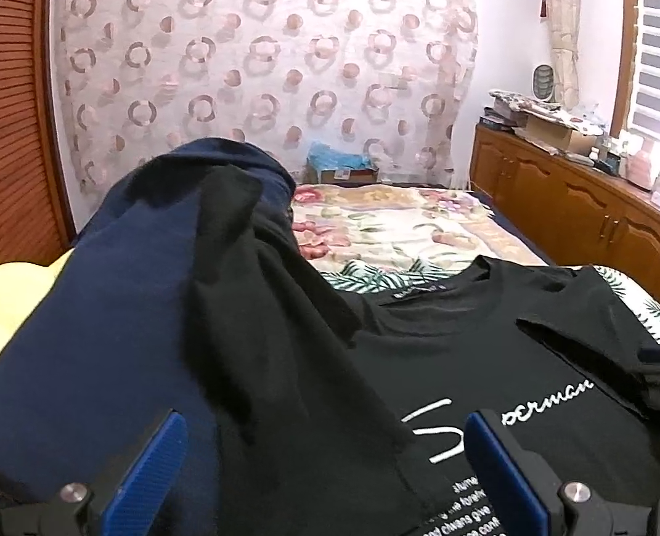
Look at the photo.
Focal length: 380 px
* **nearer the camera, the spot at (118,108) or the spot at (111,268):** The spot at (111,268)
* **real distance the spot at (111,268) to the spot at (355,9):** 6.7 feet
* **distance from the spot at (321,129) to the spot at (118,108):** 3.7 feet
* **viewer distance to the spot at (213,501):** 0.4 feet
